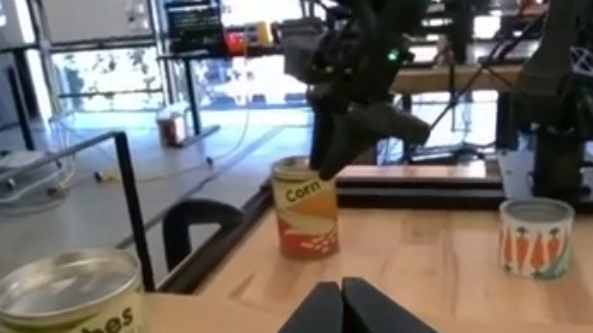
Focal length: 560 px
For my depth test, please say which of point <166, 139> and the corn can near <306, 210> is the farther object.
point <166, 139>

Which is more close to camera, point <465, 176> or point <103, 185>?
point <465, 176>

Depth of point <137, 297> from the viewer?
26 cm

need distance point <166, 139> to point <332, 110>
361 cm

Depth difference? point <265, 116> vs. point <332, 110>.
386 cm

How far into the scene is point <38, 96>, counting from the camera?
431 cm

Please estimate how far point <465, 176> lies from the corn can near <306, 210>.
30 cm

